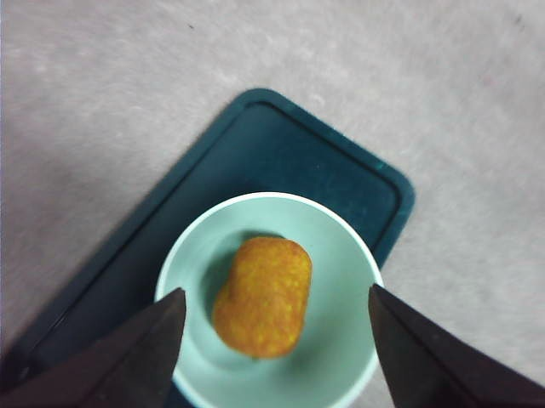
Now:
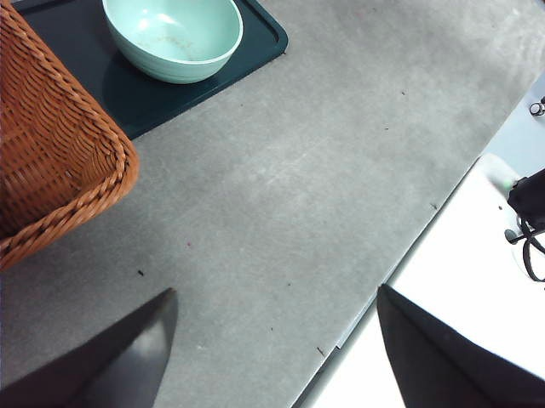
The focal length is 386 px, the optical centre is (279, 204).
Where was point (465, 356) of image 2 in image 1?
on the gripper
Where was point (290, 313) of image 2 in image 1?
out of view
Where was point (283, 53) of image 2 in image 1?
[411, 208]
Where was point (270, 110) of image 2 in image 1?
hidden
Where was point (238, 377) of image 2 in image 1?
out of view
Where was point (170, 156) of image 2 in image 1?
out of view
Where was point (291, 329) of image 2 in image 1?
out of view
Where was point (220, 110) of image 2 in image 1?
hidden
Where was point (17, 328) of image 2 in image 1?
out of view
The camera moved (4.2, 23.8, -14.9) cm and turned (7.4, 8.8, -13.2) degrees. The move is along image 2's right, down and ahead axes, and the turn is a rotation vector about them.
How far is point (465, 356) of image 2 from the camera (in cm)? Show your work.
Same point in image 1: it moves with the camera, so can't triangulate
Depth ≈ 8.0 cm
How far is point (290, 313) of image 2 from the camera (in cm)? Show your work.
Same point in image 1: out of view, so can't triangulate
Depth ≈ 32.8 cm
